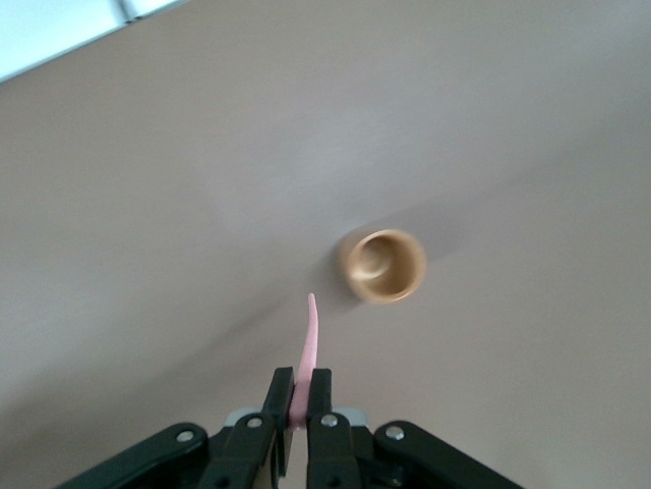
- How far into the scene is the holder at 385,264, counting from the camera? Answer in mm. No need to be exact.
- 542 mm from the camera.
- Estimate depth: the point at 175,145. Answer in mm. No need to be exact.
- That's 520 mm.
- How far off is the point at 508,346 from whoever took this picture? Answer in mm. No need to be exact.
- That's 589 mm.
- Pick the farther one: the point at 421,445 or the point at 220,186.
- I'd go with the point at 220,186.
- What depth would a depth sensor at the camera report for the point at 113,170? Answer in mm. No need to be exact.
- 515 mm from the camera.
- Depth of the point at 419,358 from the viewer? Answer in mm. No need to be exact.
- Roughly 578 mm.
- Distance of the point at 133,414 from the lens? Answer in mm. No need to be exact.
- It's roughly 545 mm from the lens.
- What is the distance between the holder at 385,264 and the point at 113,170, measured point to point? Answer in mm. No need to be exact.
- Straight line: 383 mm.
